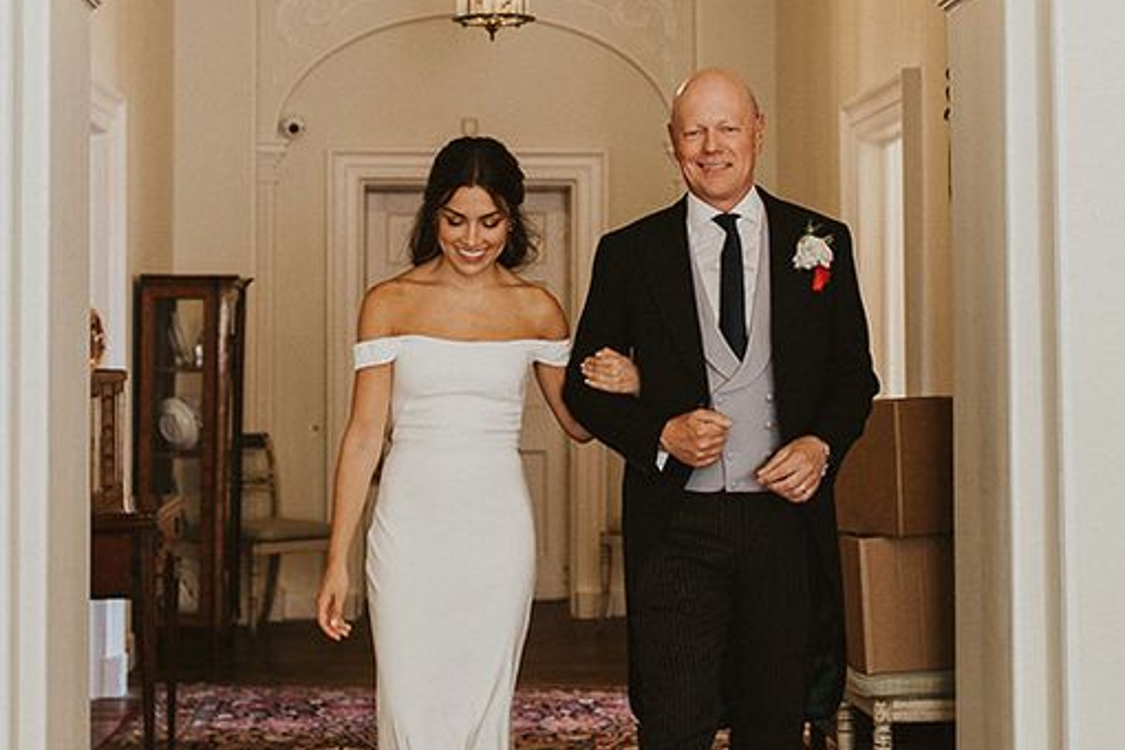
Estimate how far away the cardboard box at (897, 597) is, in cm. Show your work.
Endpoints: (897, 538), (897, 673)
Physical span ~ 30.9 cm
Span in pixels = 673 - 538 = 135 px
Focal length ~ 1890 px
Depth = focal length * physical span / span in pixels = 1890 * 30.9 / 135 = 432.6 cm
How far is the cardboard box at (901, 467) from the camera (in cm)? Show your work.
Endpoints: (898, 397), (897, 539)
Physical span ~ 32.2 cm
Span in pixels = sqrt((898 - 897)**2 + (539 - 397)**2) = 142 px
Depth = focal length * physical span / span in pixels = 1890 * 32.2 / 142 = 428.6 cm
